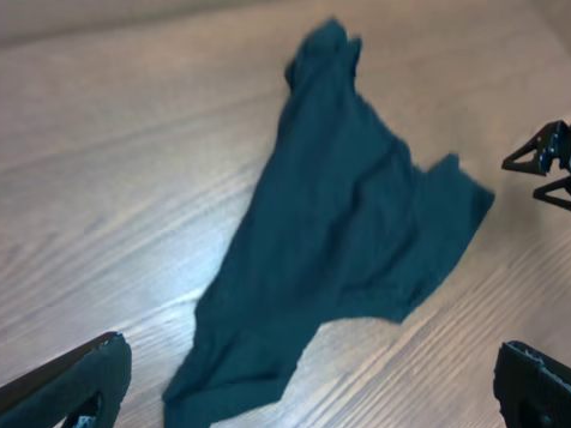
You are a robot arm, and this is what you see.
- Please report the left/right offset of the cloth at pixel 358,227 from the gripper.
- Probably 5.6 centimeters right.
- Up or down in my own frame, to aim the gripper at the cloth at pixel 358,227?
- Move the gripper down.
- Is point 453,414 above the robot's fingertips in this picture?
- No.
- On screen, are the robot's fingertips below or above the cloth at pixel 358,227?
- The robot's fingertips appear below the cloth at pixel 358,227 in the photo.
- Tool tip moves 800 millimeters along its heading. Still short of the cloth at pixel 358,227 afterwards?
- No.
